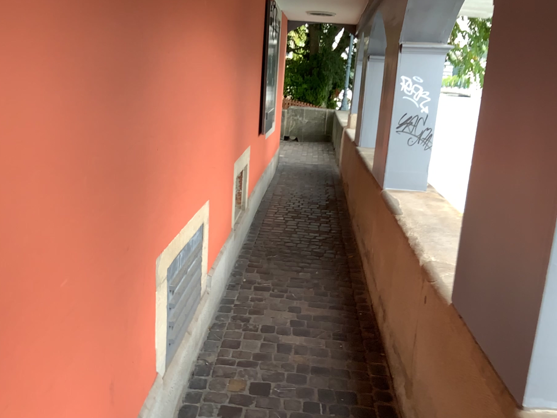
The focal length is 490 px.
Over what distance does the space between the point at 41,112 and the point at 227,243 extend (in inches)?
116

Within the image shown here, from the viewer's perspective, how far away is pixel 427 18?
2898mm

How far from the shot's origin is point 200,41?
82.3 inches

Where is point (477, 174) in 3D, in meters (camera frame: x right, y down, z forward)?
(0.58, -0.10, 1.43)

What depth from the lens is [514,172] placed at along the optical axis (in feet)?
3.87

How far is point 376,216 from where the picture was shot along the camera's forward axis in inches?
126

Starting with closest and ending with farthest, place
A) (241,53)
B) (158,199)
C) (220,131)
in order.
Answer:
(158,199) → (220,131) → (241,53)

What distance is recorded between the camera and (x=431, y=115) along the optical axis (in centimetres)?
318

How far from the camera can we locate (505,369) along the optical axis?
119 cm

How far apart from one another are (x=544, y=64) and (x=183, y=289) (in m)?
1.65

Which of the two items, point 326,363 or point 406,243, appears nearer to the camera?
point 406,243

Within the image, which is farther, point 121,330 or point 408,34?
point 408,34

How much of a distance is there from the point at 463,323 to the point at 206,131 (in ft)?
4.98

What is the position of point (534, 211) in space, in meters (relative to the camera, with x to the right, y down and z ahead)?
(0.55, 0.01, 1.06)

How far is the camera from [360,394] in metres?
2.29

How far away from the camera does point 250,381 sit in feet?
7.63

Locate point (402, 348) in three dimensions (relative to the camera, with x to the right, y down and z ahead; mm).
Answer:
(556, 631, 2200)

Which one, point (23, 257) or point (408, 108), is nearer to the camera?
point (23, 257)

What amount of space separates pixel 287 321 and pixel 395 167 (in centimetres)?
124

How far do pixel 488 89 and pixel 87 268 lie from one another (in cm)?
118

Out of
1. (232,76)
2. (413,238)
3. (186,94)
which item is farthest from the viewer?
(232,76)

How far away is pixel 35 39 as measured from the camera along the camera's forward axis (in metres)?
0.85

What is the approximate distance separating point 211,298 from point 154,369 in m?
1.25
